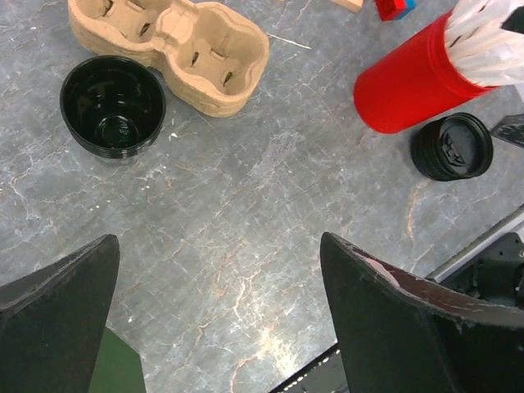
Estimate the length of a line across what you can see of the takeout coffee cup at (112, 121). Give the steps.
True size ≈ 9.2 cm
Opposite edges: (112, 56), (112, 158)
Size in pixels = 158 - 56 = 102 px
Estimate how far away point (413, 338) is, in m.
0.076
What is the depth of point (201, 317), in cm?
41.6
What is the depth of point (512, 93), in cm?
60.6
